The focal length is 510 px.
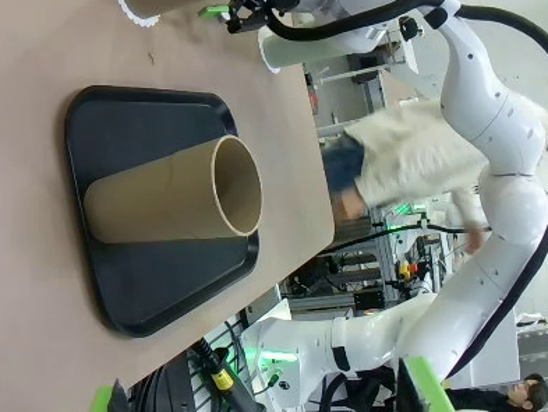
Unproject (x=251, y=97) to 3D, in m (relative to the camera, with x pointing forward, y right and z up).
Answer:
(0.806, -0.036, 0.176)

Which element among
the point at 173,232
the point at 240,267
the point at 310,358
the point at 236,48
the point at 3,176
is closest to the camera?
the point at 3,176

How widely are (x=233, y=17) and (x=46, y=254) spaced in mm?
413

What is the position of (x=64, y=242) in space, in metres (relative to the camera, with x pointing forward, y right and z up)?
(0.429, -0.188, -0.033)

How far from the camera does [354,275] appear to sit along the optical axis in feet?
9.520

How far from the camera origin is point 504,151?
654 millimetres

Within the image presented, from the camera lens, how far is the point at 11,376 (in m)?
0.353

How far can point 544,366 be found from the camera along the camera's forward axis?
3960 millimetres

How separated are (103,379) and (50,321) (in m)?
0.084

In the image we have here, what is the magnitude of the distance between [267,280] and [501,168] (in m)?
0.392

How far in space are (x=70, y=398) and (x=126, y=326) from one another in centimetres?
10.0

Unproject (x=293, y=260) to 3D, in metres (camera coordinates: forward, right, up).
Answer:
(0.886, 0.034, -0.096)

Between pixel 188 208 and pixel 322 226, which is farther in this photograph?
pixel 322 226

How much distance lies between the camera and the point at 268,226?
0.808 meters

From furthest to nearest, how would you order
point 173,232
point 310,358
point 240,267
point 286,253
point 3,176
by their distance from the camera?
point 310,358
point 286,253
point 240,267
point 173,232
point 3,176

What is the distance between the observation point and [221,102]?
693 millimetres

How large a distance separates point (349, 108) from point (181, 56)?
2.793 m

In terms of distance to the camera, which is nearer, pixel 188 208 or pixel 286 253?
pixel 188 208

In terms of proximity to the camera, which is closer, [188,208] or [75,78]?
[188,208]

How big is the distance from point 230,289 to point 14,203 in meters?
0.356

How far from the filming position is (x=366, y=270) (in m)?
2.874

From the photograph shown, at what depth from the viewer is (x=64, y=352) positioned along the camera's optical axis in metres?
0.410

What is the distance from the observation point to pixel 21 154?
0.393 meters
